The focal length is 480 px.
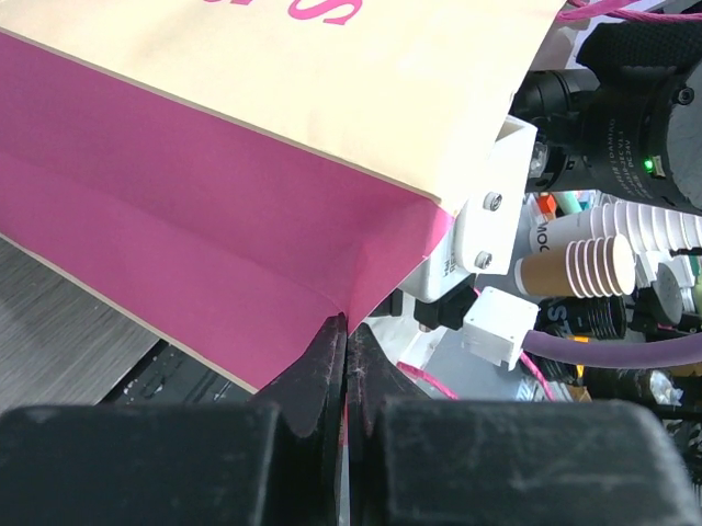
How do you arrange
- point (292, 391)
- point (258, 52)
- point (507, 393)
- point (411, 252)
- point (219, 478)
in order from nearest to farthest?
point (219, 478) < point (292, 391) < point (411, 252) < point (258, 52) < point (507, 393)

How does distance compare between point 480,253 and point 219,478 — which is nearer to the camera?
point 219,478

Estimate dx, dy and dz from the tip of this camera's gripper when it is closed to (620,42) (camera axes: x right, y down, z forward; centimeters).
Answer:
(11.0, -10.8, 4.0)

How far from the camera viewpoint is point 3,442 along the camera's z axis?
0.106 ft

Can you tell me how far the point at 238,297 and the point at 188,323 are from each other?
3.6cm

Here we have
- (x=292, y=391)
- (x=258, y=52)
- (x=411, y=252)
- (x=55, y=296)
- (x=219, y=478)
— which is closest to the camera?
(x=219, y=478)

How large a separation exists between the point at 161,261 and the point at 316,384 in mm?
113

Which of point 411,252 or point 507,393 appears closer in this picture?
point 411,252

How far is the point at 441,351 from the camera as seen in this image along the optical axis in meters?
0.605

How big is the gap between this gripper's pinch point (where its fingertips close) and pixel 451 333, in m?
0.502

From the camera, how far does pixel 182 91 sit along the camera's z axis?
0.438 ft

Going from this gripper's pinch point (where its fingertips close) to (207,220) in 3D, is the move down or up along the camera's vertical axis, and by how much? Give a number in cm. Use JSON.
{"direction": "up", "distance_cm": 3.2}

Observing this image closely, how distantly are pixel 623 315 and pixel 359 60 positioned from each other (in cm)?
76.7

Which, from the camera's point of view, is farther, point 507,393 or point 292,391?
point 507,393

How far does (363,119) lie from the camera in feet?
0.395

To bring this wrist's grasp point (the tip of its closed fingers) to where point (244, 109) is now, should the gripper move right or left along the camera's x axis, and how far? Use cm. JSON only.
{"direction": "left", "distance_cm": 2.6}

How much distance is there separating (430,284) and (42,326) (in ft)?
0.885

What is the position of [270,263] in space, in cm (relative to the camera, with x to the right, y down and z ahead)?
(-2.5, 0.0, 14.7)

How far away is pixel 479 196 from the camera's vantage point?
0.424 ft

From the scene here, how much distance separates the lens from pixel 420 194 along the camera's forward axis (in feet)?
0.360

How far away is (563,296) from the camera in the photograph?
2.602 feet

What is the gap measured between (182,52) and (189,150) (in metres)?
0.030

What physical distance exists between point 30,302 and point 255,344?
0.668ft

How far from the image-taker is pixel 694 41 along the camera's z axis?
0.164 metres

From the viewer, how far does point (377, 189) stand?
4.50 inches

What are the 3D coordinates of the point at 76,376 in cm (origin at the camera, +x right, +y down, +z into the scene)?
(-17.8, 7.3, 30.4)

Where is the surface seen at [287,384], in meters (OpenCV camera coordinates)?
(-0.012, 0.023, 0.088)
